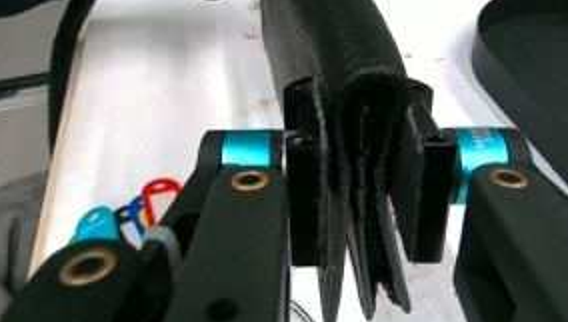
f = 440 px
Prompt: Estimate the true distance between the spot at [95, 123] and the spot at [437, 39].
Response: 270 mm.

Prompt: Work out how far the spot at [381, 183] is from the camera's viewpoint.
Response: 95 mm.

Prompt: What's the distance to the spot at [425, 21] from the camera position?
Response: 363 mm.

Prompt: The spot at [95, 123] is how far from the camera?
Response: 320 mm.

